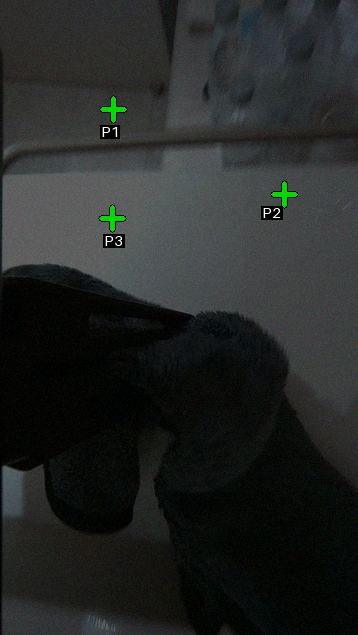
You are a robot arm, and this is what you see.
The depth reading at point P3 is 8.9 in.
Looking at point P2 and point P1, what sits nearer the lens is point P2.
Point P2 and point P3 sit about 4.4 in from each other.
